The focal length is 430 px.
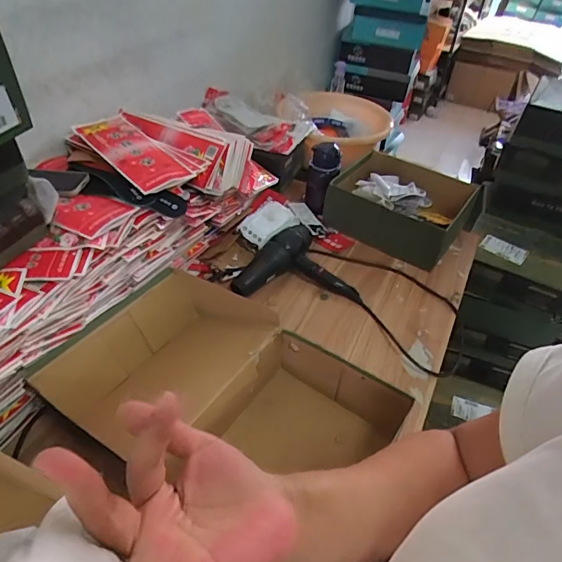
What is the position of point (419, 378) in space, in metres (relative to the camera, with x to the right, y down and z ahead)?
(0.273, 0.192, 0.844)

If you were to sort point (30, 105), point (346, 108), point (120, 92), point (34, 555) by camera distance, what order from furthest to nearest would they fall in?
1. point (346, 108)
2. point (120, 92)
3. point (30, 105)
4. point (34, 555)

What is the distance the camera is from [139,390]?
0.802 m

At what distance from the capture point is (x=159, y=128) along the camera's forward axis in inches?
39.92

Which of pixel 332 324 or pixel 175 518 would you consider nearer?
pixel 175 518

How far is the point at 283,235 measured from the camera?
3.286ft

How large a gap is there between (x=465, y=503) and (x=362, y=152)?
1275 millimetres

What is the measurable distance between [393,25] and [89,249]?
183.9cm

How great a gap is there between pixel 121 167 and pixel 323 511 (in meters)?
0.766

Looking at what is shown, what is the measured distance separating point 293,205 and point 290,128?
0.876ft

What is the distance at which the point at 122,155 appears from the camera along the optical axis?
2.896ft

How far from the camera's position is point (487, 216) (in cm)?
147.6

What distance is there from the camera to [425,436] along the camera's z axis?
1.241 feet

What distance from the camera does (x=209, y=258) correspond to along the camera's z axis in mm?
1014

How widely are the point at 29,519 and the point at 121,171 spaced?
0.621 m

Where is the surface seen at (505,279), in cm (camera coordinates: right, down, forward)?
(66.0, -0.6, 126.0)

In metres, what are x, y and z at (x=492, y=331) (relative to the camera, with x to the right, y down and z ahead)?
(0.703, 0.168, 1.422)

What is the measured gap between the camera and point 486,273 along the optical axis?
1.263 meters

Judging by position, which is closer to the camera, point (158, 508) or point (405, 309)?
point (158, 508)

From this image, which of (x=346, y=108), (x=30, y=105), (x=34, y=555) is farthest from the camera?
(x=346, y=108)

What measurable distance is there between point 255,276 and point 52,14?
0.664 metres

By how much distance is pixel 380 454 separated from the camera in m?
0.352

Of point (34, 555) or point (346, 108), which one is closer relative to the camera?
point (34, 555)
